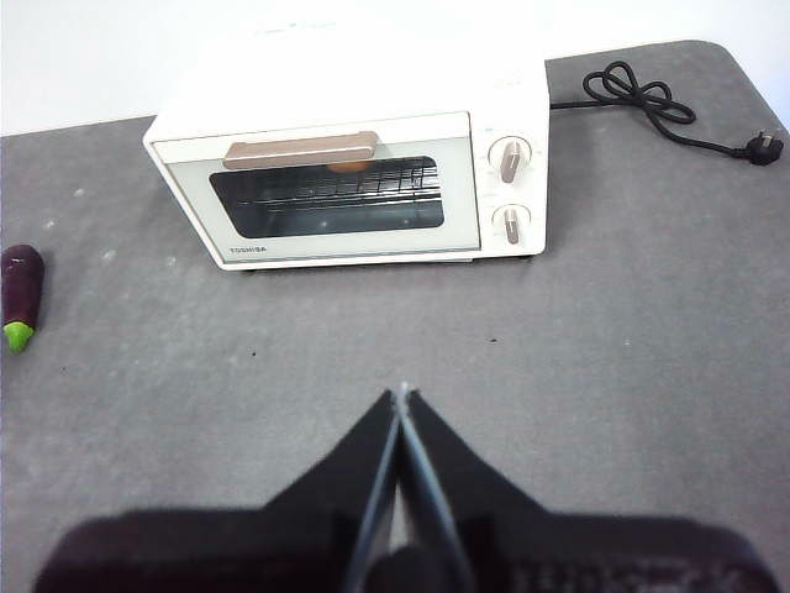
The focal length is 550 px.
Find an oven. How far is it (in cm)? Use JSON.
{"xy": [359, 137], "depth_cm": 47.0}
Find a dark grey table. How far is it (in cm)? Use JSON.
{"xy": [617, 347], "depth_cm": 51.7}
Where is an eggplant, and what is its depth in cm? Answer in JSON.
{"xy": [21, 290], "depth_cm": 64.9}
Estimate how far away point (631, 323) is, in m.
0.532
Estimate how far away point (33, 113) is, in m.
0.943
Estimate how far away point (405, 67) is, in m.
0.506
